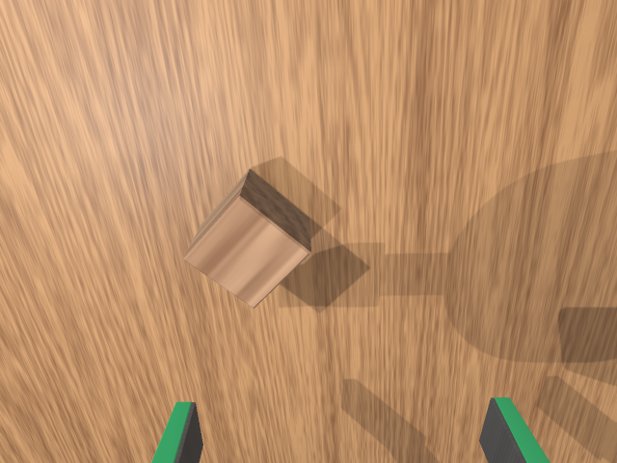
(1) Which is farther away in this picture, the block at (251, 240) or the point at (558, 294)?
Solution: point at (558, 294)
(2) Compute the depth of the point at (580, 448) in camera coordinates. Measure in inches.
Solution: 8.5
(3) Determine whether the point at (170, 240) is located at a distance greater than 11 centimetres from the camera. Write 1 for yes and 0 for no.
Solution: 1
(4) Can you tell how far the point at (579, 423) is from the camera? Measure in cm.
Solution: 20.9
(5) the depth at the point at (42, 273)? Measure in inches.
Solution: 6.6
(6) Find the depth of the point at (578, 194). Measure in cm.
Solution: 15.7
